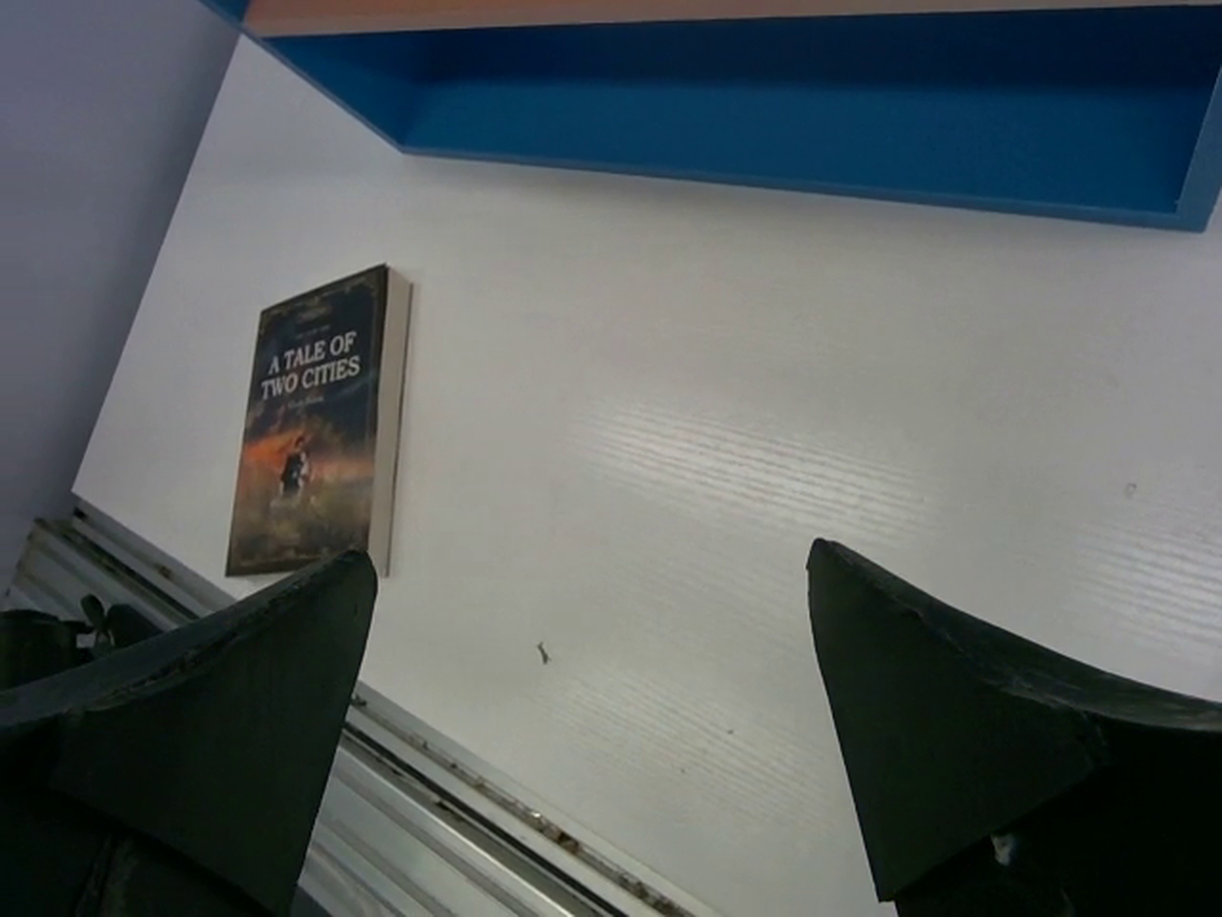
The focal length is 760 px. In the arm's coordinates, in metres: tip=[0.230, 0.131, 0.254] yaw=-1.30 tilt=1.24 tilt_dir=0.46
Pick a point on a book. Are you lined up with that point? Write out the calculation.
Book: at (325, 402)
Going straight down, the gripper lands at: (859, 640)
Error right in the image ≈ -0.333 m
Error up in the image ≈ 0.176 m
Image right, in the arm's axes = (cos(yaw), sin(yaw)) = (cos(-1.30), sin(-1.30)) = (0.267, -0.964)
Image up, in the arm's axes = (-sin(yaw), cos(yaw)) = (0.964, 0.267)
Move = error right * image right + error up * image up = -0.333 * (0.267, -0.964) + 0.176 * (0.964, 0.267) = (0.081, 0.368) m
New position = tip + move = (0.230, 0.131) + (0.081, 0.368) = (0.311, 0.499) m
Distance to move = sqrt(0.081^2 + 0.368^2) = 0.377 m
Lined up (within 0.02 m)? 0.377 >= 0.02, so no
